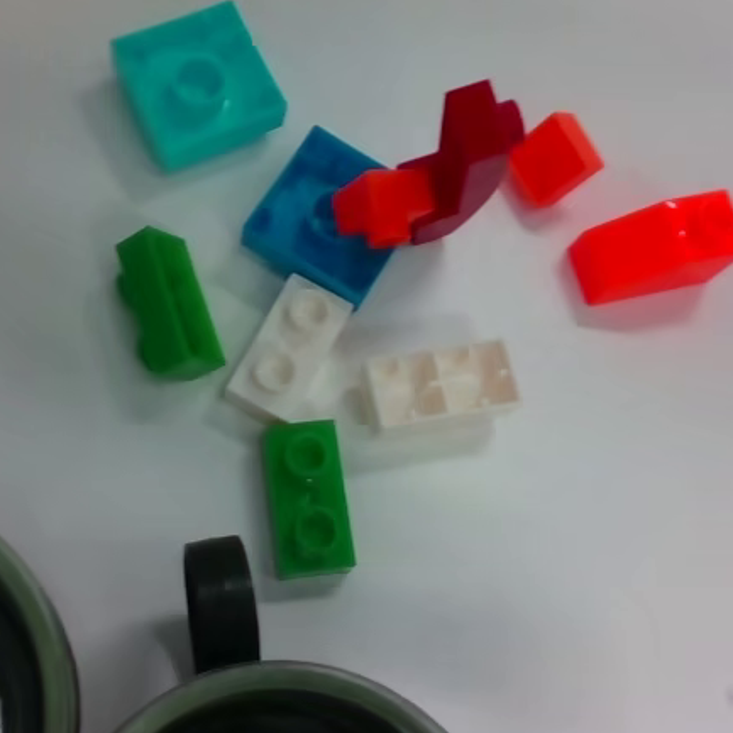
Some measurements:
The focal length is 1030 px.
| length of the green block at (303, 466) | 31mm |
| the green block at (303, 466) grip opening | 15mm |
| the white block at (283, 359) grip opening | 15mm |
